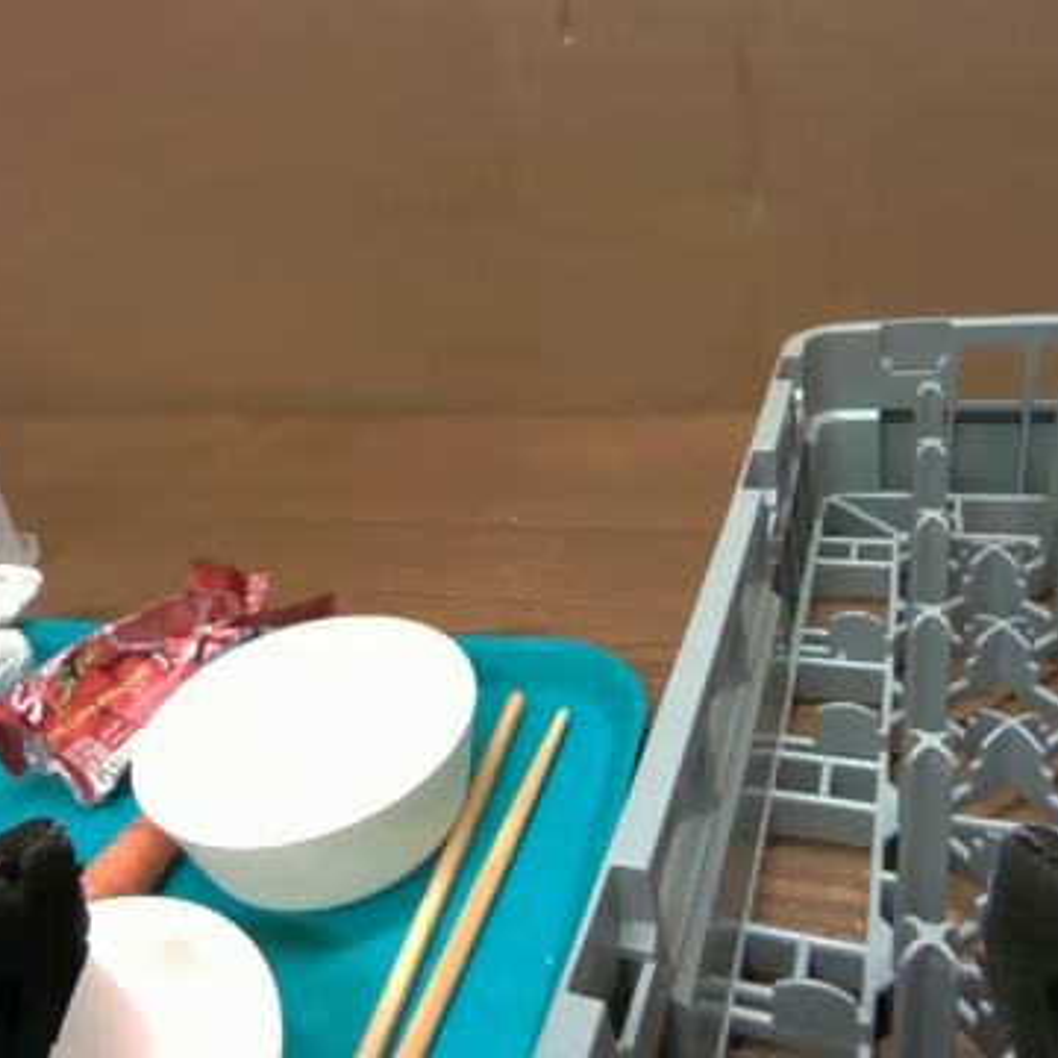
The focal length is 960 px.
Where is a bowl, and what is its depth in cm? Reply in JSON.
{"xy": [301, 759], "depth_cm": 32.9}
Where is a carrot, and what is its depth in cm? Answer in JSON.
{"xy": [124, 871], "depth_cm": 31.9}
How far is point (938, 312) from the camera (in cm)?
55.8
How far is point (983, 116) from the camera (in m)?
0.504
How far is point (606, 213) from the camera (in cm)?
59.8
